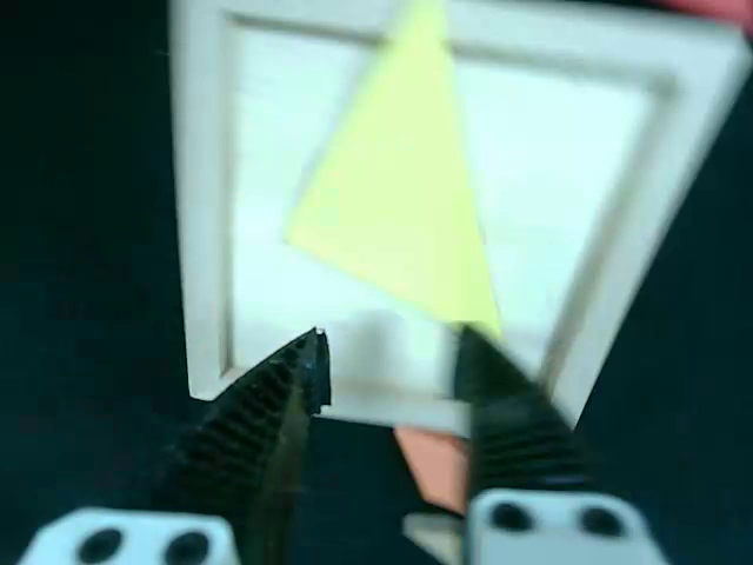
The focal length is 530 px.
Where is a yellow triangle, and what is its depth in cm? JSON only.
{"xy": [385, 212], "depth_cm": 15.1}
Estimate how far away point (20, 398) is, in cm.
18.1
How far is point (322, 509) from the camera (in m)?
0.205
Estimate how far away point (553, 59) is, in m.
0.129
